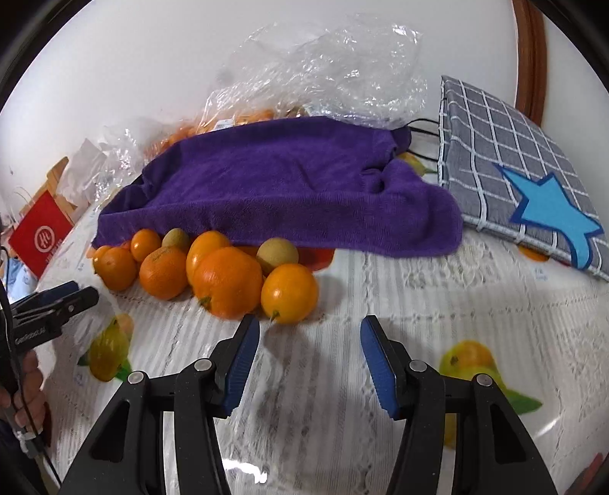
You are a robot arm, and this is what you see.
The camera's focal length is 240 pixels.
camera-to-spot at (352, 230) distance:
0.156 meters
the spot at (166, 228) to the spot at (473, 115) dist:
0.396 meters
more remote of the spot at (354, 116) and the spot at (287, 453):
the spot at (354, 116)
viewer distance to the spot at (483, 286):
0.124 meters
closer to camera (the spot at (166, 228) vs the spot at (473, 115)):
the spot at (166, 228)
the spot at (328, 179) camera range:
0.226 meters
